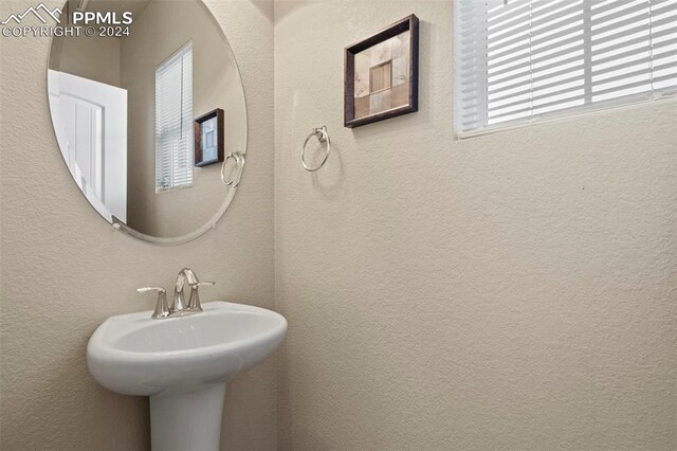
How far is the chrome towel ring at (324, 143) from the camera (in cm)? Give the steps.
Edges: (323, 125), (312, 172)
True size ≈ 17.3 cm
Size in the image = √((323 - 312)² + (172 - 125)²) = 48 px
Focal length ≈ 390 px
Depth = focal length · true size / size in the image = 390 · 17.3 / 48 = 140.6 cm
